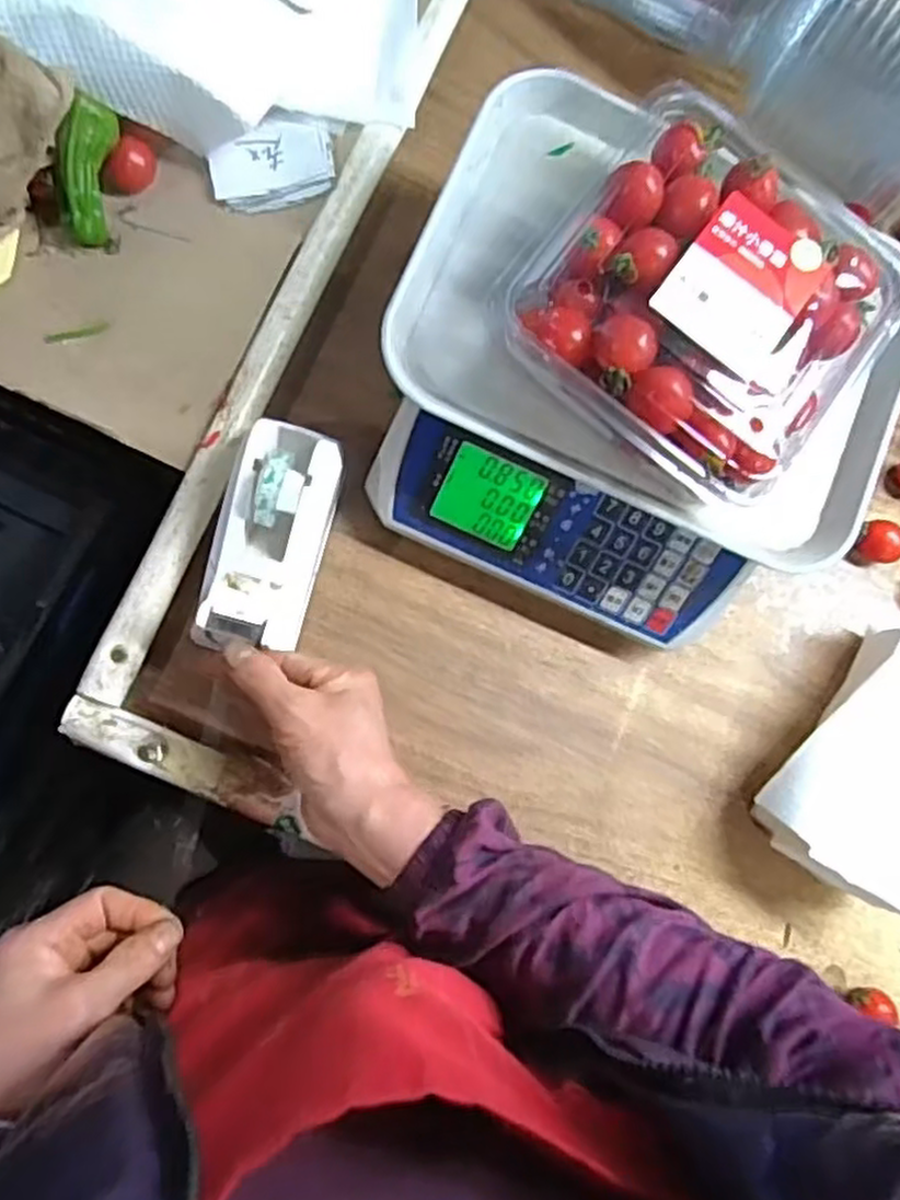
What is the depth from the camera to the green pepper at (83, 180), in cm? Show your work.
Edges: (91, 98), (78, 245)
Real size parallel to the image plane ≈ 9.1 cm
Apparent size = √((91 − 78)² + (245 − 98)²) = 148 px
Focal length ≈ 810 px
Distance from the camera = focal length × real size / apparent size = 810 × 9.1 / 148 = 49.8 cm
